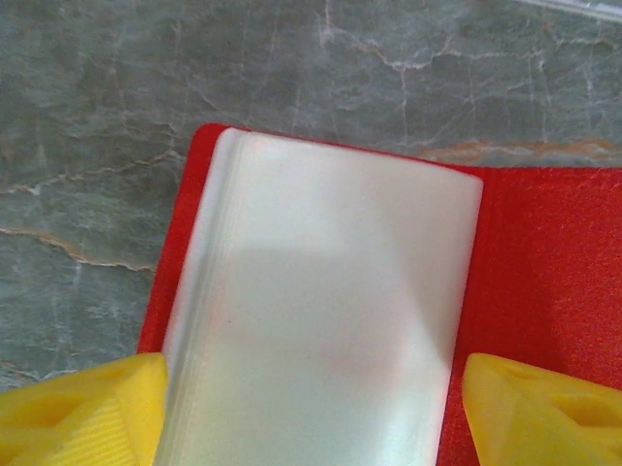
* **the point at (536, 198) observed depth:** 92 mm
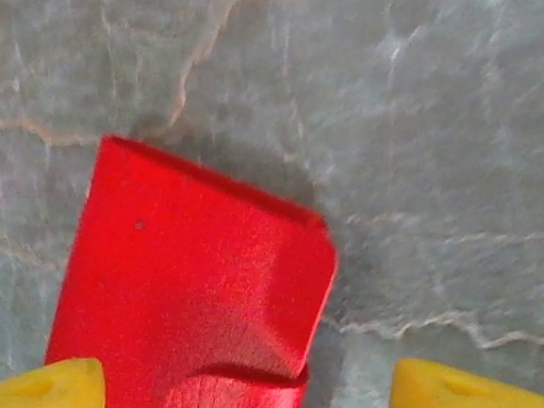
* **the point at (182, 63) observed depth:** 156 mm
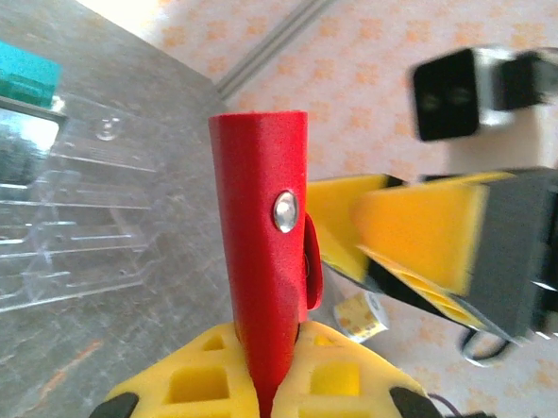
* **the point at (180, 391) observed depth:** 66 mm
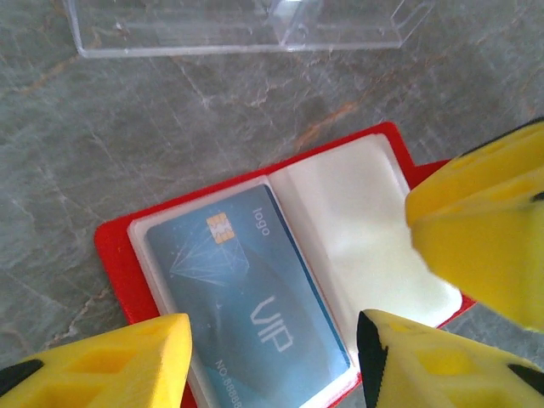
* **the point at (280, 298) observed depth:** 134 mm
